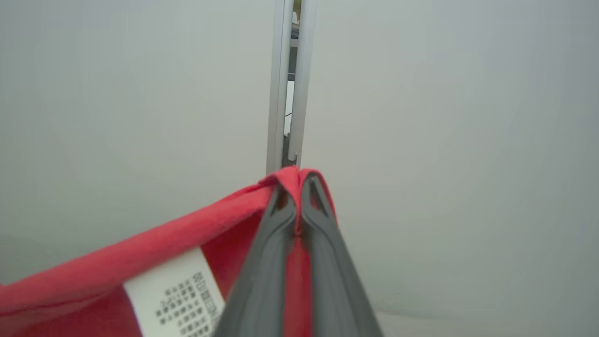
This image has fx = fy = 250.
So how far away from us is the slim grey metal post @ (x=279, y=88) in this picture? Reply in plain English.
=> Close to 0.581 m.
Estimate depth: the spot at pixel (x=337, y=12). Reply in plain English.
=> I'd estimate 0.533 m.
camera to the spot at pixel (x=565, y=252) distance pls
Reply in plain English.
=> Close to 0.549 m.
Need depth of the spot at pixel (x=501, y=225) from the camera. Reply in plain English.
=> Maybe 0.564 m.
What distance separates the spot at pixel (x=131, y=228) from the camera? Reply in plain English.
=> Somewhere near 0.727 m.
